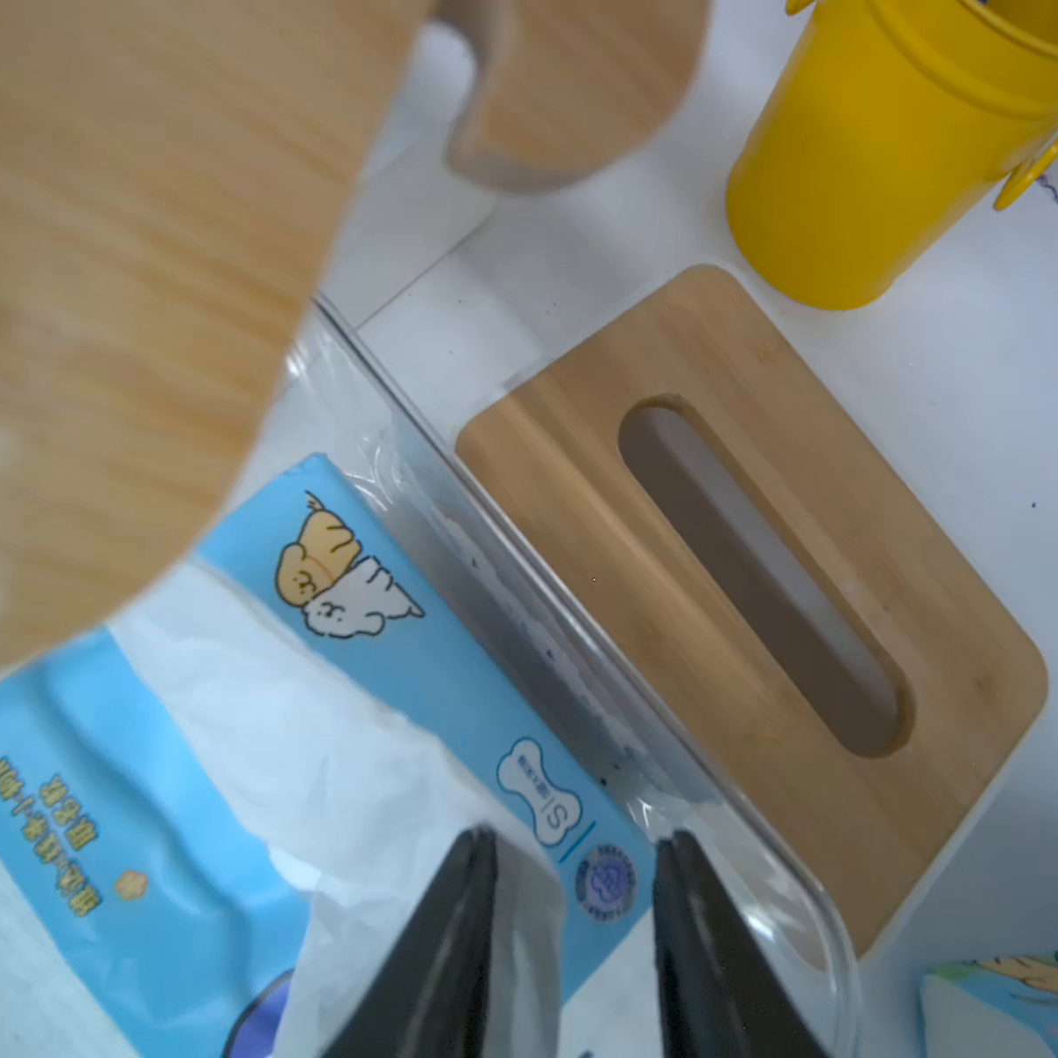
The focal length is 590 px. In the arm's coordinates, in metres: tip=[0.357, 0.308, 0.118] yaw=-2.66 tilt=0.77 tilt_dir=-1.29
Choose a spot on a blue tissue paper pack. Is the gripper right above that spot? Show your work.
Blue tissue paper pack: at (298, 545)
Where the gripper would land: (530, 818)
Gap right in the image ≈ -0.058 m
Gap up in the image ≈ 0.058 m
Image right, in the arm's axes = (cos(yaw), sin(yaw)) = (cos(-2.66), sin(-2.66)) = (-0.886, -0.463)
Image up, in the arm's axes = (-sin(yaw), cos(yaw)) = (0.463, -0.886)
Move = gap right × image right + gap up × image up = -0.058 × (-0.886, -0.463) + 0.058 × (0.463, -0.886) = (0.078, -0.025) m
New position = tip + move = (0.357, 0.308) + (0.078, -0.025) = (0.435, 0.283) m
Length of the move = √(0.078² + (-0.025)²) = 0.082 m
Lined up (within 0.02 m)? 0.082 ≥ 0.02, so no
